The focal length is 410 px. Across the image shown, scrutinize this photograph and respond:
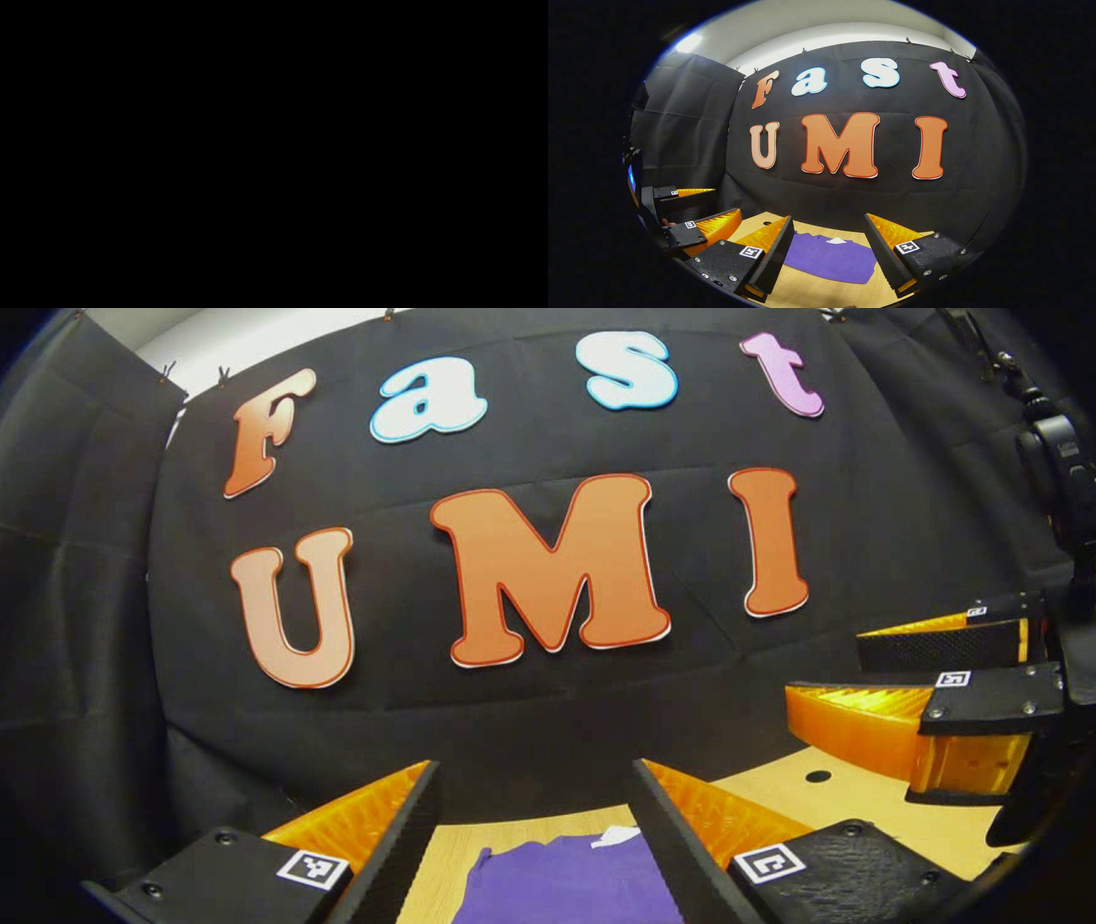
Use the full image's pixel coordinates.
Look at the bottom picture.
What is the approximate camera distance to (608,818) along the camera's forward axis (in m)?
0.71

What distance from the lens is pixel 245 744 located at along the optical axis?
2.332 ft

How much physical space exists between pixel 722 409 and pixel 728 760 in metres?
0.88

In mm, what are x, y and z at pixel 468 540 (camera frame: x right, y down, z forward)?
(-142, -154, 688)

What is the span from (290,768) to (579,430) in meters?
1.05

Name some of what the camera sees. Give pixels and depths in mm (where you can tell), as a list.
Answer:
- purple garment (564, 903)
- tabletop (818, 777): 603 mm

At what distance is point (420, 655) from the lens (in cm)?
71.0

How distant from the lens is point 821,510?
722 millimetres

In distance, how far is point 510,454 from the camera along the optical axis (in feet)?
2.30

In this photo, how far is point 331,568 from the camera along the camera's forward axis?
69.4 centimetres

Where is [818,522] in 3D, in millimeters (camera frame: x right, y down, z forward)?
(614, -231, 721)

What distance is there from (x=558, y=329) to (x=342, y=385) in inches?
21.06

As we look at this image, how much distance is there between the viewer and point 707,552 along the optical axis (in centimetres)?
71.1

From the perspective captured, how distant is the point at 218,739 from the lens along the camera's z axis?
2.307 ft

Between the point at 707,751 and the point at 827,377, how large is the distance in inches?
46.38
